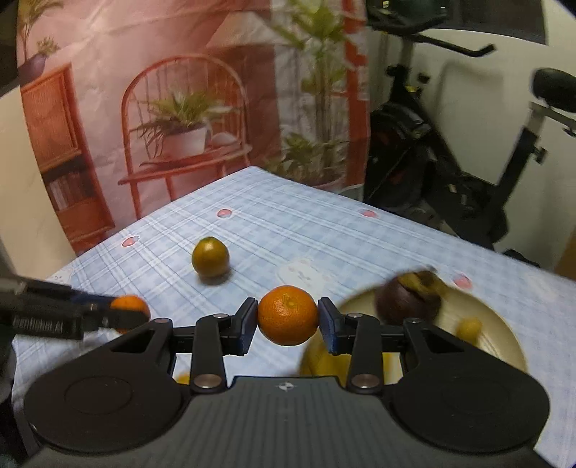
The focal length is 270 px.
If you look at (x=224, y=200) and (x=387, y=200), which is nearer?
(x=224, y=200)

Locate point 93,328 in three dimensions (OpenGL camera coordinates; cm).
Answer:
(-12.5, -5.9, -13.4)

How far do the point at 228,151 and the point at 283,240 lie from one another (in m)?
0.603

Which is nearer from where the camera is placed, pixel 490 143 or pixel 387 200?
pixel 490 143

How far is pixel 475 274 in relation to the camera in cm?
26.5

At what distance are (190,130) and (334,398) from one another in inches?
33.46

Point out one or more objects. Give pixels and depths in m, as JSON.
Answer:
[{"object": "backdrop", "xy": [151, 90], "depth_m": 0.629}, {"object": "cream plate", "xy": [504, 335], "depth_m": 0.166}]

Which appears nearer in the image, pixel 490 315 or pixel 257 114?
pixel 490 315

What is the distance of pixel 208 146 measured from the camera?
2.631 feet

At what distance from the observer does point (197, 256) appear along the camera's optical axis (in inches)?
10.81

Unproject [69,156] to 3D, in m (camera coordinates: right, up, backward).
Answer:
(-0.663, 0.252, -0.592)

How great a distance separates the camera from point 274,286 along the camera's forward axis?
279mm

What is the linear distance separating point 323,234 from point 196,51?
69.0cm

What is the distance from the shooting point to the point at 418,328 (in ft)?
0.261

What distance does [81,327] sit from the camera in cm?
12.2

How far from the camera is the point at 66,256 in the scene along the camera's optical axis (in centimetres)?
73.5

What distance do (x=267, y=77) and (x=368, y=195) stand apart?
751 millimetres

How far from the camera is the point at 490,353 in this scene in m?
0.167
